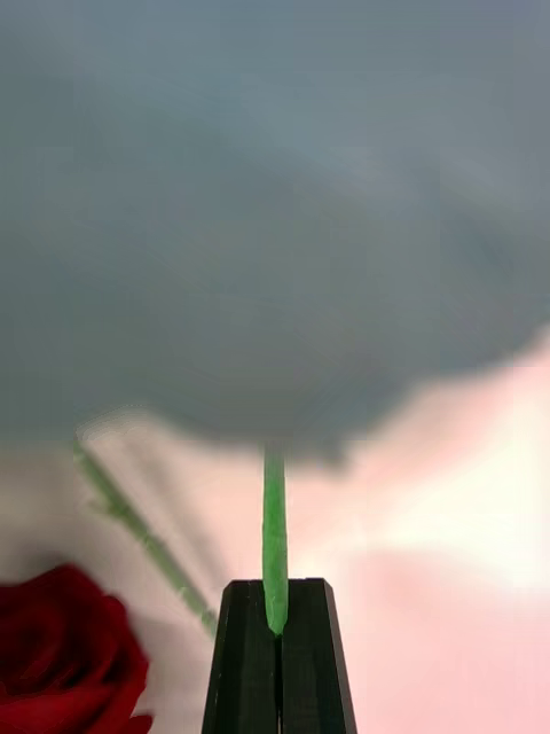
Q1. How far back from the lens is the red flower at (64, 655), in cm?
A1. approximately 13.4 cm

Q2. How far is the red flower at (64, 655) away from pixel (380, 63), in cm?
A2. approximately 19.9 cm

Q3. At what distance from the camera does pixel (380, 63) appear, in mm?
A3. approximately 130 mm

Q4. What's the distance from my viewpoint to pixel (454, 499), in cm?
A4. approximately 14.4 cm

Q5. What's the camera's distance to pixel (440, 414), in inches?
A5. approximately 5.6 in

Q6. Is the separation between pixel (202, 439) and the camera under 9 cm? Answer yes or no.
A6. no

